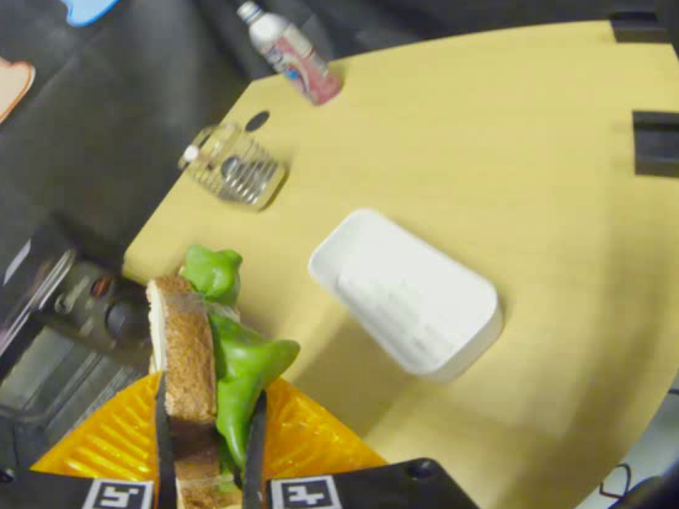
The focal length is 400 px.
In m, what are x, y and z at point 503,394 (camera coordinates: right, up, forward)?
(0.116, -0.105, 0.239)

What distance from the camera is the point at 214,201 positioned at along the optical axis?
55.8 cm

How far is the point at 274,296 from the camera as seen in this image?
39.1cm

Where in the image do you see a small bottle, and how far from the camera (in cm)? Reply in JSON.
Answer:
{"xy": [292, 52], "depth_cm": 45.7}

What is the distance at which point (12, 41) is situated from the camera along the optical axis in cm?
41.4

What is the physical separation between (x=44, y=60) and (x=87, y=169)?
0.25 metres

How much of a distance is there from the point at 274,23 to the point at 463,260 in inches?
15.55

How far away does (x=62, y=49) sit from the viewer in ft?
1.60

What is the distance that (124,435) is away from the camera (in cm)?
8.6

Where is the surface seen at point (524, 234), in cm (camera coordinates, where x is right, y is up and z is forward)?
(15.0, 1.3, 29.8)

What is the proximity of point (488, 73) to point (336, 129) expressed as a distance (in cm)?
21.6

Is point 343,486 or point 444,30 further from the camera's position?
point 444,30

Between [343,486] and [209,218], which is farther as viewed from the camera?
[209,218]

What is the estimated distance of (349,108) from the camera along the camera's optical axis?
0.51 m

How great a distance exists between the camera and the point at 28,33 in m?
0.43

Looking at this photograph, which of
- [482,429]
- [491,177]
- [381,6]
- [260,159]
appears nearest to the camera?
[482,429]

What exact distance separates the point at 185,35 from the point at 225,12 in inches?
5.05

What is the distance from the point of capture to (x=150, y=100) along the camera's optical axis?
2.089 ft
